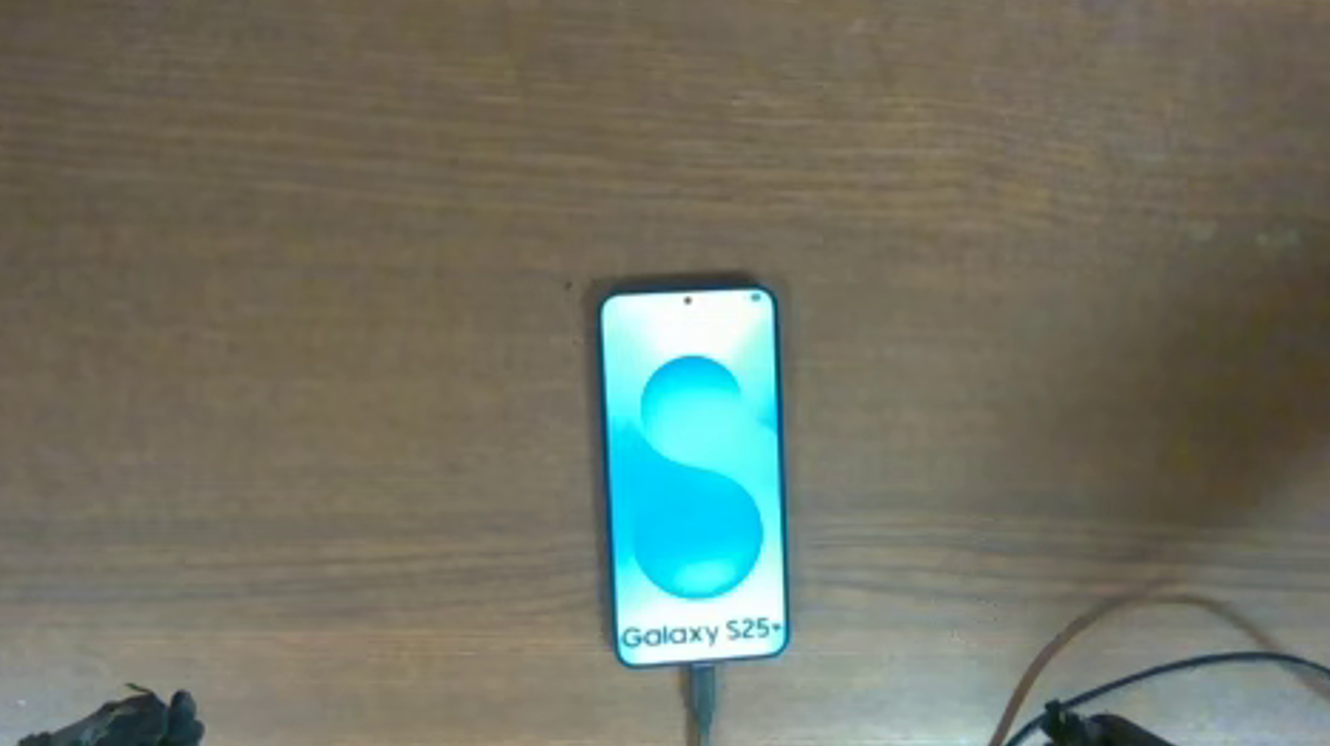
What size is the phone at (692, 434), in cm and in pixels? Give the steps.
True size ~ 15.8 cm
Edges: (687, 288), (702, 661)
Size in the image = sqrt((702 - 687)**2 + (661 - 288)**2) = 373 px
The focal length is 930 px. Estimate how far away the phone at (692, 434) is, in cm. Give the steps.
Depth = focal length * true size / size in the image = 930 * 15.8 / 373 = 39.4 cm
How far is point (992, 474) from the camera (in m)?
0.414
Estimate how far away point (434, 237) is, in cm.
38.0
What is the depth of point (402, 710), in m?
0.391
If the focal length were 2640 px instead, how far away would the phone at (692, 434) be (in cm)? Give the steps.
Depth = focal length * true size / size in the image = 2640 * 15.8 / 373 = 111.8 cm
